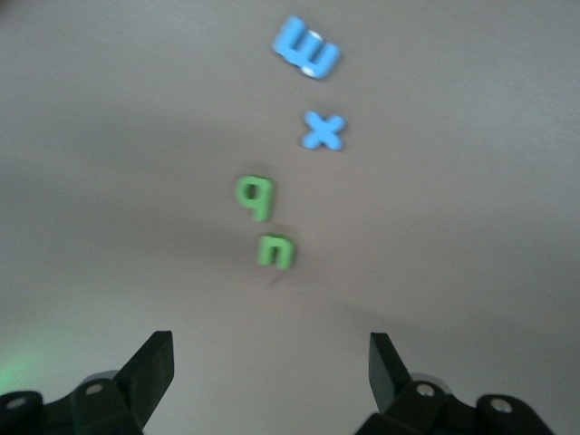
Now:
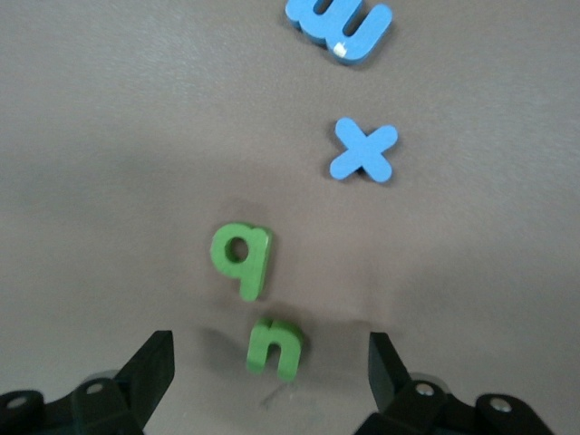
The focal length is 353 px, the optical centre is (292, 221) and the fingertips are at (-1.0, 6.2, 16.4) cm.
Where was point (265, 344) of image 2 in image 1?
[268, 247]
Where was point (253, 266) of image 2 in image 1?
[261, 201]
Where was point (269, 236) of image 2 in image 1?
[270, 182]
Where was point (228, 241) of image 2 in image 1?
[245, 186]
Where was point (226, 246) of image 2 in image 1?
[243, 189]
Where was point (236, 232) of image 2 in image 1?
[250, 181]
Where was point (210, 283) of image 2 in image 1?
[233, 209]
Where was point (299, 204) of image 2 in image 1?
[287, 163]
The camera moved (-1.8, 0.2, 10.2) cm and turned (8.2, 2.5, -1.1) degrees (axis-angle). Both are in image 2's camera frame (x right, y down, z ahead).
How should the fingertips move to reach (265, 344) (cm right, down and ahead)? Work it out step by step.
In image 1: (268, 247)
Lens distortion: small
Without the rotation = (268, 247) rotated by (-8.2, -2.5, 1.1) degrees = (251, 298)
Parallax in y = 298 - 344 = -46 px
Pixels from centre = 298 - 221 = 77 px
Depth = (focal length × move down - pixels from centre × move ahead) / parallax = (353 × 0.2 - 77 × 10.2) / (-46) = (70.6 - 785.4) / (-46) = -714.8 / (-46) = 15.5 cm
Right of the camera = (x - centre x) × depth / focal length = (265 - 292) × 15.5 / 353 = -1.2 cm
Down from the camera = (y - centre y) × depth / focal length = (344 - 221) × 15.5 / 353 = 5.4 cm
Offset = (right, down, depth) - fingertips = (-1.2, 5.4, 15.5) - (-1.0, 6.2, 16.4) = (-0.2, -0.8, -0.9) cm
Between the fingers? yes
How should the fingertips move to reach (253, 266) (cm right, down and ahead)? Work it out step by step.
In image 1: (261, 201)
Lens distortion: small
Without the rotation = (261, 201) rotated by (-8.2, -2.5, 1.1) degrees = (245, 251)
Parallax in y = 251 - 266 = -15 px
Pixels from centre = 251 - 221 = 30 px
Depth = (focal length × move down - pixels from centre × move ahead) / parallax = (353 × 0.2 - 30 × 10.2) / (-15) = (70.6 - 306) / (-15) = -235.4 / (-15) = 15.7 cm
Right of the camera = (x - centre x) × depth / focal length = (253 - 292) × 15.7 / 353 = -1.7 cm
Down from the camera = (y - centre y) × depth / focal length = (266 - 221) × 15.7 / 353 = 2.0 cm
Offset = (right, down, depth) - fingertips = (-1.7, 2.0, 15.7) - (-1.0, 6.2, 16.4) = (-0.7, -4.2, -0.7) cm
Between the fingers? no
